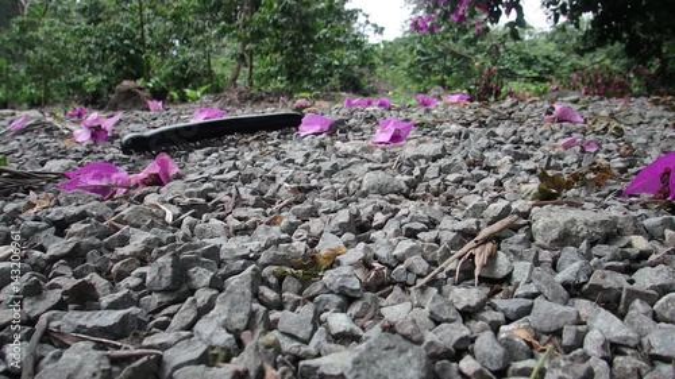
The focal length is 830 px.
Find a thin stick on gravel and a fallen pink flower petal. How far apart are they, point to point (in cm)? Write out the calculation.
Thin stick on gravel: at (471, 246), depth ≈ 42.0 cm
Fallen pink flower petal: at (97, 180), depth ≈ 57.9 cm
Offset across the image ≈ 23.6 cm
Depth offset = 57.9 - 42.0 = 15.9 cm
Total distance = sqrt(offset across the image^2 + depth offset^2) = sqrt(23.6^2 + 15.9^2) = 28.5 cm
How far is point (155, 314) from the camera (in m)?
0.379
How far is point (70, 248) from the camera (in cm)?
43.3
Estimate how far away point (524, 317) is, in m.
0.369
